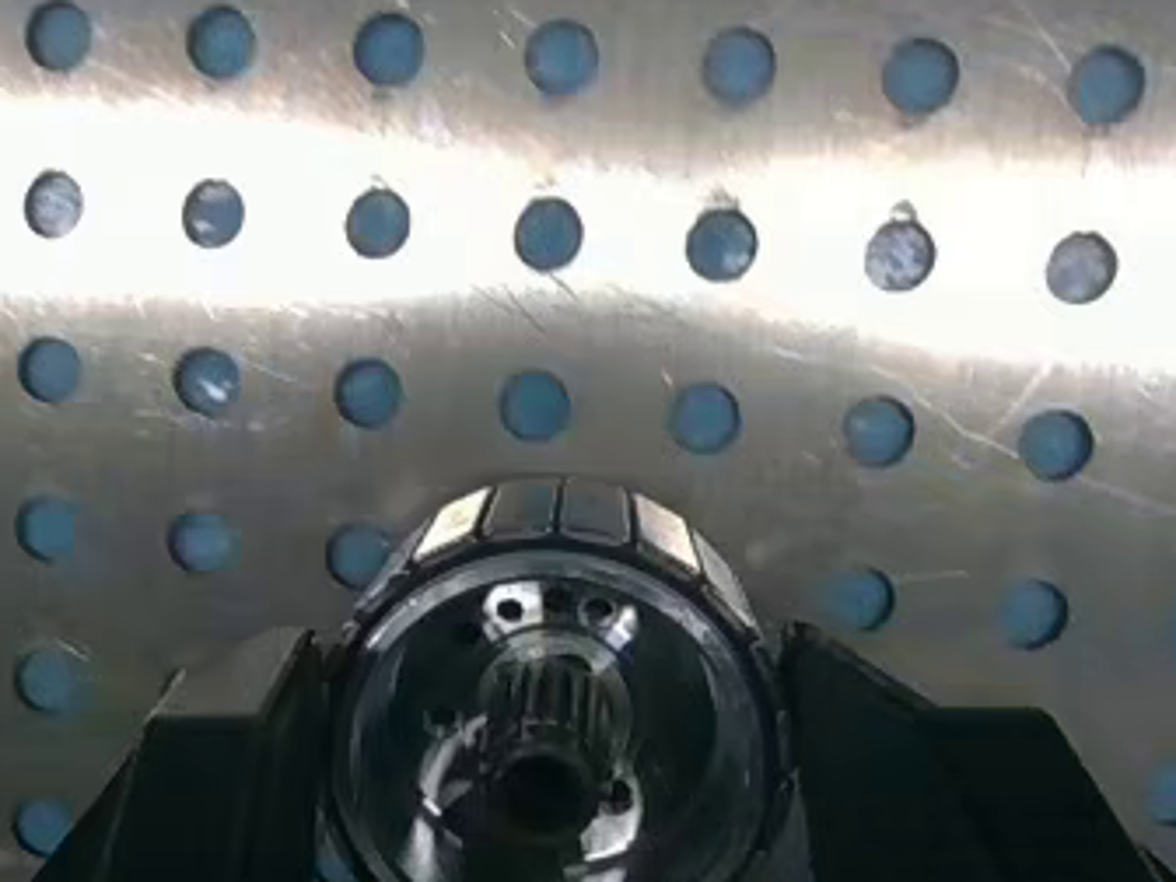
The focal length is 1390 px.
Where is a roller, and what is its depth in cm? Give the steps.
Location: (533, 715)
Edge pixels: (338, 700), (786, 757)
Apparent span = √((786 − 338)² + (757 − 700)²) = 452 px
True span ≈ 3.2 cm
Distance from the camera = focal length × true span / apparent span = 1390 × 3.2 / 452 = 9.8 cm
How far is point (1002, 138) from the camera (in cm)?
12.5
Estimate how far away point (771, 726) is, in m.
0.098
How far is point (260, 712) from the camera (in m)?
0.083
